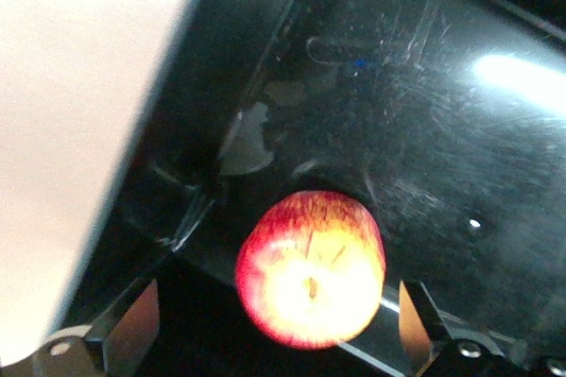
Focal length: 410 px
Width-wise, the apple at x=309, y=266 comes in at 2.7 in.
